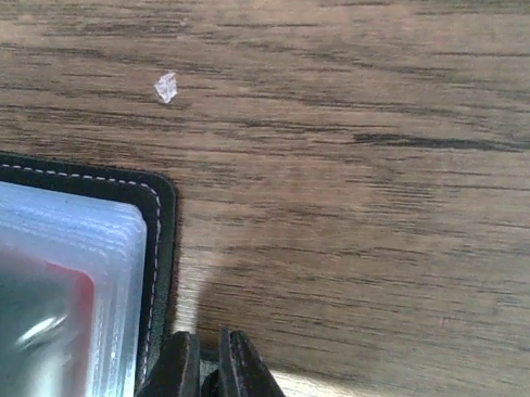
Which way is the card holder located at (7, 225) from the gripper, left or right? left
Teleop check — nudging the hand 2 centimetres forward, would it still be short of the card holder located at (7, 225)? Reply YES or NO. NO
